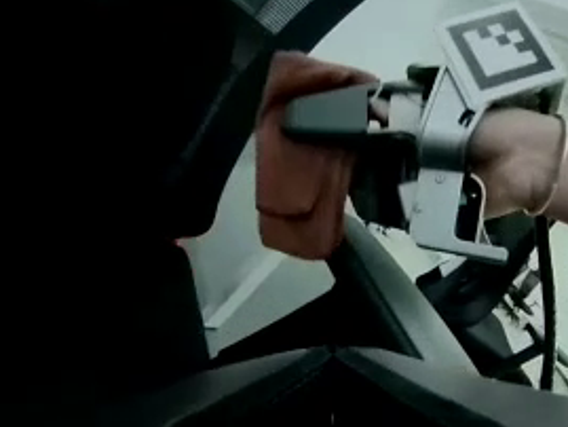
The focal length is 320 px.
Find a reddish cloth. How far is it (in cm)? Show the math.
Location: (300, 180)
Opposite edges: (259, 148), (354, 167)
Size in pixels = √((354 − 259)² + (167 − 148)²) = 97 px
Actual size ≈ 7.5 cm
Distance from the camera = focal length × actual size ÷ size in pixels = 320 × 7.5 ÷ 97 = 24.7 cm
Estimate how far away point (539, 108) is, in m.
0.186
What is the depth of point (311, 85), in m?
0.231
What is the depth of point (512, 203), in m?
0.186
